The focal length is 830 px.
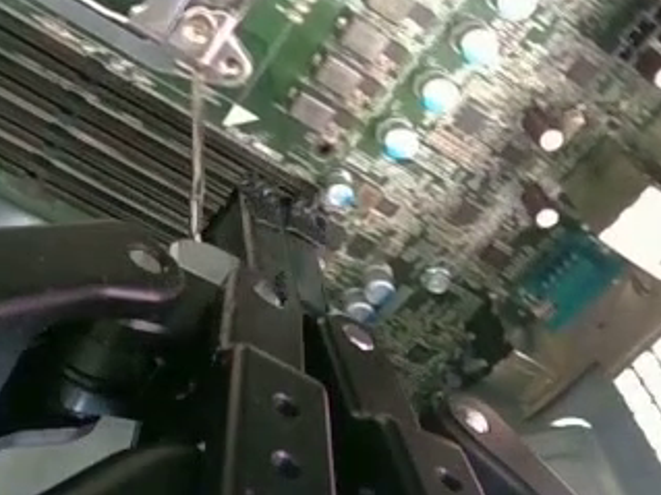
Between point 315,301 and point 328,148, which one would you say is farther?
point 328,148

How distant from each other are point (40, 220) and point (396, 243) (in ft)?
0.320

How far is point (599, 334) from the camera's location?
0.225 meters

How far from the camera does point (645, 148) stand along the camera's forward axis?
0.705 ft

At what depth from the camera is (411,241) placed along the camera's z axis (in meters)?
0.231

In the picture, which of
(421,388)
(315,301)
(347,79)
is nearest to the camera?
(315,301)

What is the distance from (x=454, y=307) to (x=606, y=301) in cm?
4.0

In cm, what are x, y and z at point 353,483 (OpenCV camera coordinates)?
(0.3, 2.9, 10.1)

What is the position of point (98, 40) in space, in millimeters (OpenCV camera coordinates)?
(-55, -49, 192)

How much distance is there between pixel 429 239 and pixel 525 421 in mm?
55

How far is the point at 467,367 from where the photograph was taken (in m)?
0.250

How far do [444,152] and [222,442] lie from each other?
0.490 feet

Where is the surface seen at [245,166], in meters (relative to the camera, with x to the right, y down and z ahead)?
(-0.022, -0.021, 0.213)

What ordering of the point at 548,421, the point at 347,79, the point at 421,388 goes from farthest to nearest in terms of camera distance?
the point at 421,388 → the point at 548,421 → the point at 347,79

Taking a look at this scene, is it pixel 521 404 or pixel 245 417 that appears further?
pixel 521 404

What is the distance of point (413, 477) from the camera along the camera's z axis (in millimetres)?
92

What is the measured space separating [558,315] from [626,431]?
0.138 ft

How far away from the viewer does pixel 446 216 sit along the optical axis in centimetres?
22.8

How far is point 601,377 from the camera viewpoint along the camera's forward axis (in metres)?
0.218

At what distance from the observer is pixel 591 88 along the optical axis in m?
0.214

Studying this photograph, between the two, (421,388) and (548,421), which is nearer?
(548,421)

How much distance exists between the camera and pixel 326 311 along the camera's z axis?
0.131m

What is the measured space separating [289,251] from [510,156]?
0.098 m
